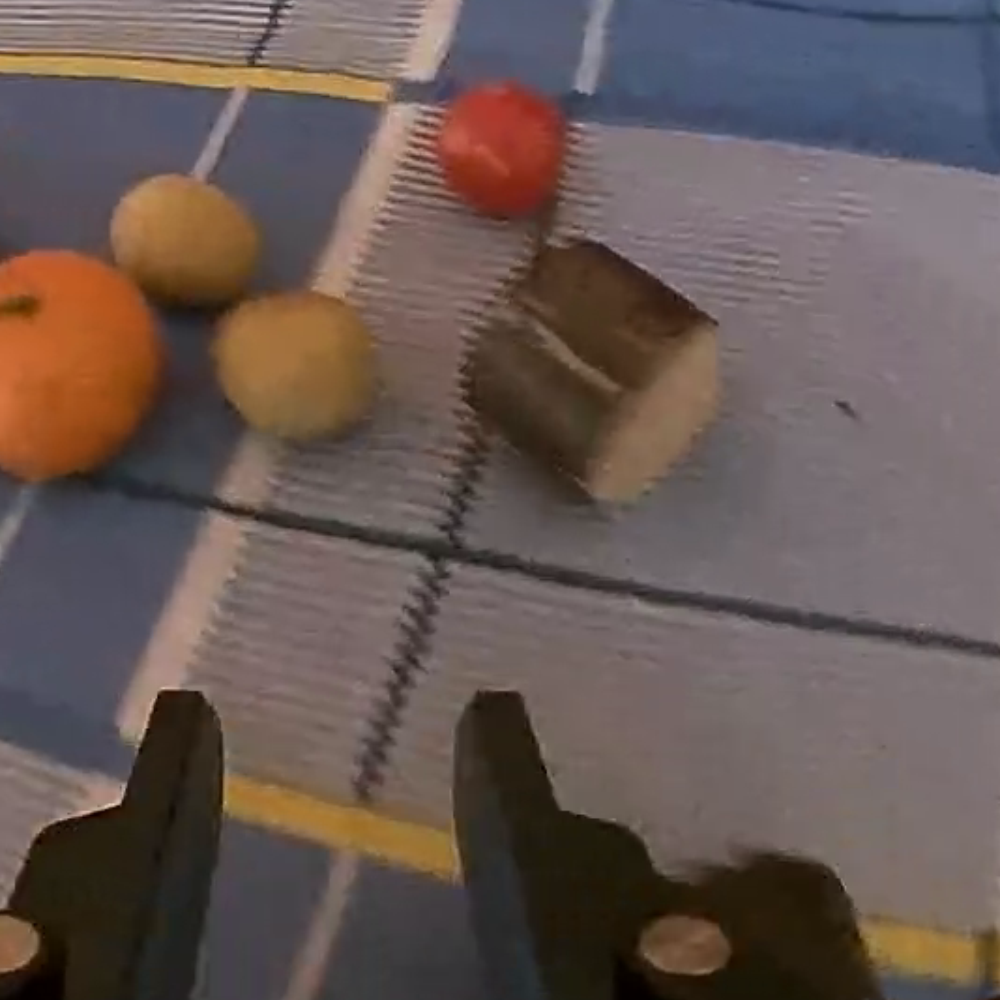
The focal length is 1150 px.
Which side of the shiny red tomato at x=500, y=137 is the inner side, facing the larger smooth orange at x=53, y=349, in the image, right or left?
left
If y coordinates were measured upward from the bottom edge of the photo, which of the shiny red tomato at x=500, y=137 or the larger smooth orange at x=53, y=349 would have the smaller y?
the larger smooth orange
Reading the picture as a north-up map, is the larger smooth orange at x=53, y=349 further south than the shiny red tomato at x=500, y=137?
yes
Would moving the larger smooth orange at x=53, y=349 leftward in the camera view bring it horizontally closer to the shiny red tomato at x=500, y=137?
no
